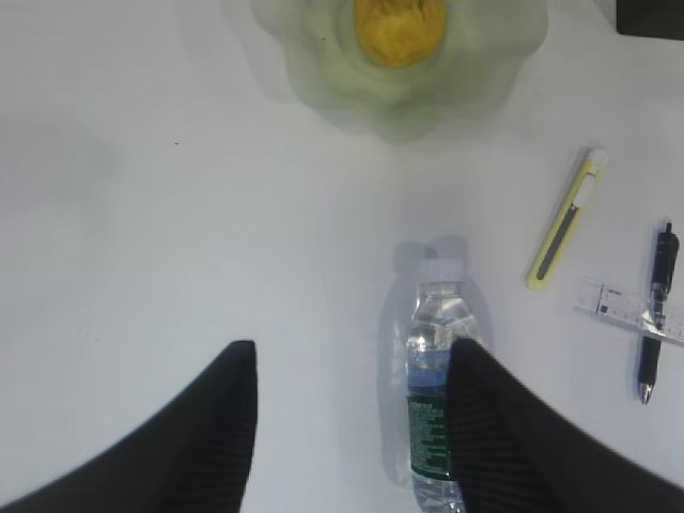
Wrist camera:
If this photo were printed on clear film and viewed from the front, would the bottle at column 442, row 317 be on the left or right of the pen at column 668, row 243? -> left
Scanning the image like a line of English text, which would you come to first, the pen at column 668, row 243 or the bottle at column 442, row 317? -> the bottle
